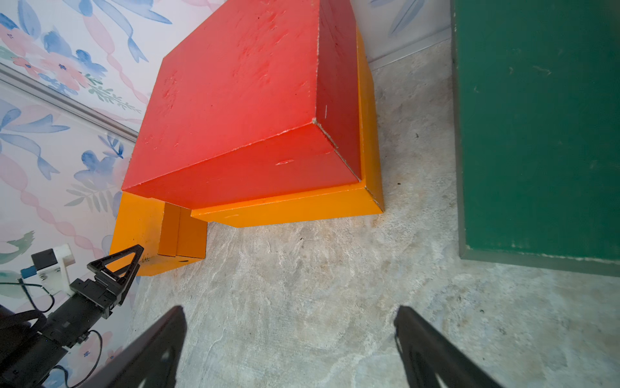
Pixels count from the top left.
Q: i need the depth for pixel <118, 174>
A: I'd estimate 738 mm.
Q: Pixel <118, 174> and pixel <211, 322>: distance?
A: Approximately 594 mm.
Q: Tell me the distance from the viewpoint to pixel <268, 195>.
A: Its depth is about 308 mm.
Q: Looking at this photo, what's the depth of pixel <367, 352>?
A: Pixel <367, 352> sits about 299 mm away.
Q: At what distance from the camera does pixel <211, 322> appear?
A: Roughly 467 mm from the viewpoint.
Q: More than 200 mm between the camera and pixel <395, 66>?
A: yep
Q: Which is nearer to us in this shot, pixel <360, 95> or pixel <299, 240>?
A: It looks like pixel <360, 95> is nearer.
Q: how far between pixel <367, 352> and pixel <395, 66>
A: Just about 447 mm.
